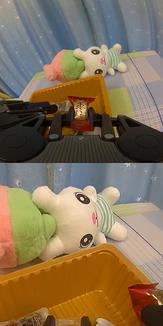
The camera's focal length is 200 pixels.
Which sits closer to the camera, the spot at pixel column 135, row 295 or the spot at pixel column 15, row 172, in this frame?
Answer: the spot at pixel column 135, row 295
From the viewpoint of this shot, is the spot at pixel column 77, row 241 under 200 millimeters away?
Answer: nope
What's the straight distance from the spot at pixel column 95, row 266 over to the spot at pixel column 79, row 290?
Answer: 43 millimeters
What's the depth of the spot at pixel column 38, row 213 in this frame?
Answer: 298 millimeters
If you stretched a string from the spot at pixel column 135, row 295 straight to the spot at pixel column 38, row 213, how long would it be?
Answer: 200 millimeters
